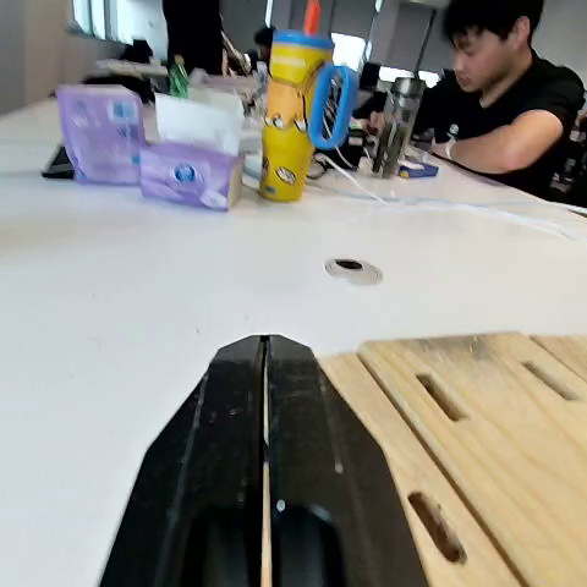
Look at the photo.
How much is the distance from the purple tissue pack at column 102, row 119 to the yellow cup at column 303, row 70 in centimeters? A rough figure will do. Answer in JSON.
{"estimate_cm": 26}
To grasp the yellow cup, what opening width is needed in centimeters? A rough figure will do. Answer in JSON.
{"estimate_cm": 11}
